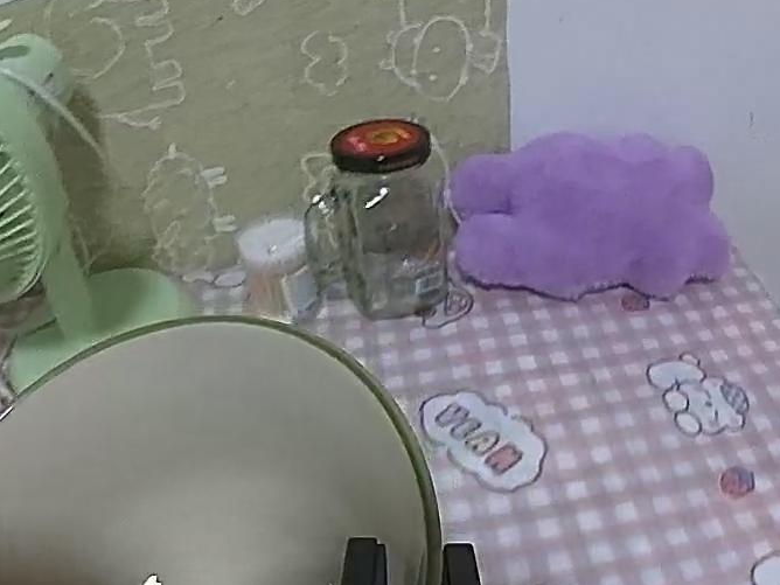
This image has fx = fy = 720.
If you listed the objects in the order a Hebrew reader scans a line, which comes last, the jar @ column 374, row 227 or the purple plush?
The jar.

If a sheet were pulled sideways across the picture so it covered the purple plush before the jar, which side would it come from, left or right?
Right.

